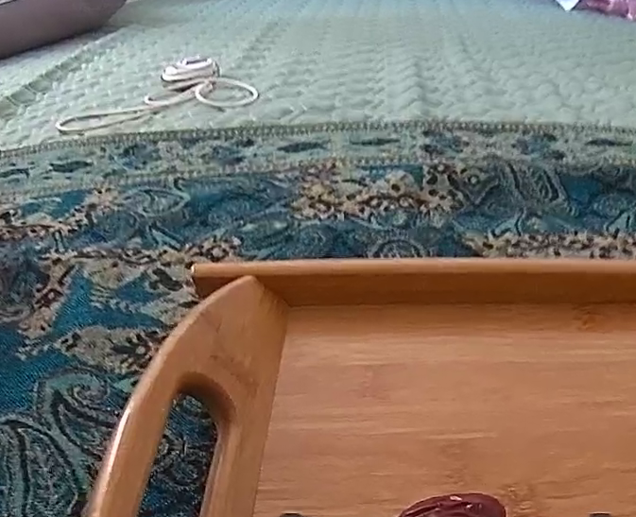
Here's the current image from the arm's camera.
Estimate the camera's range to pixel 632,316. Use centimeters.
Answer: 27.9 cm
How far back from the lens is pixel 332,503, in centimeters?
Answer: 20.6 cm
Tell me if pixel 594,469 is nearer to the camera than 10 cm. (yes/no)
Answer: no
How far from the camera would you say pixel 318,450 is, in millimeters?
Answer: 226 mm
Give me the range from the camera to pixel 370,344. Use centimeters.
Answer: 27.6 cm
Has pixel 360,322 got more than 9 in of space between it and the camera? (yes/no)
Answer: yes
